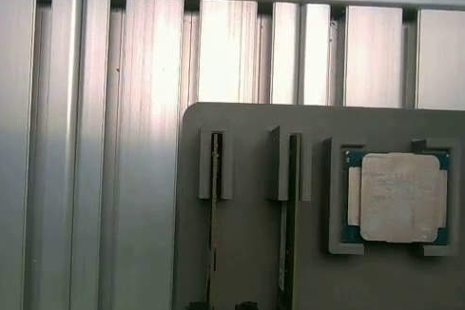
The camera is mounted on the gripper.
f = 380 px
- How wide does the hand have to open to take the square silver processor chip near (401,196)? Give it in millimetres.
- Maybe 42 millimetres.
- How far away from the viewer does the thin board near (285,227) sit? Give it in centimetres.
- 18.0 centimetres from the camera.
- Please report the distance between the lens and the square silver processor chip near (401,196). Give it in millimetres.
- It's roughly 180 millimetres from the lens.
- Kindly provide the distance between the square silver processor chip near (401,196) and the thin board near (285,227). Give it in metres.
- I get 0.059 metres.
